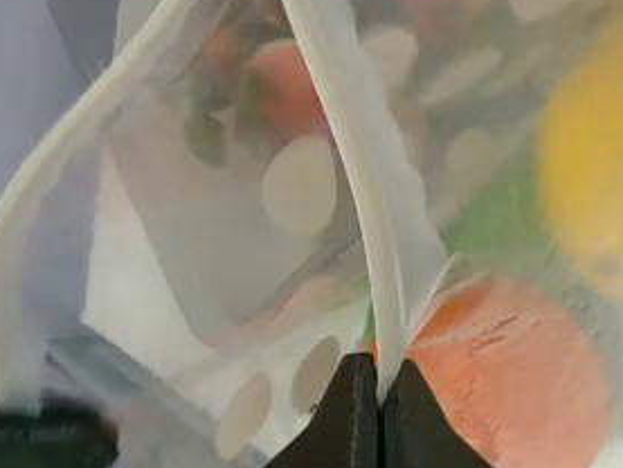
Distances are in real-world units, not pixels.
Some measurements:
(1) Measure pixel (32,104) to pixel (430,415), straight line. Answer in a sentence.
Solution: They're about 65.4 cm apart.
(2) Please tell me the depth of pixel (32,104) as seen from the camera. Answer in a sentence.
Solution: The depth is 71.2 cm.
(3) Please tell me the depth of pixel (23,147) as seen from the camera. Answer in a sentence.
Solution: I'd estimate 71.9 cm.
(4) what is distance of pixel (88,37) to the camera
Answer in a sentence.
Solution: It's about 58.9 cm away.
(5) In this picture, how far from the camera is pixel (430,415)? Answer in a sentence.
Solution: It's 11.3 cm away.
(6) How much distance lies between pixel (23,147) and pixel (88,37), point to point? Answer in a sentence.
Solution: I get 16.5 cm.
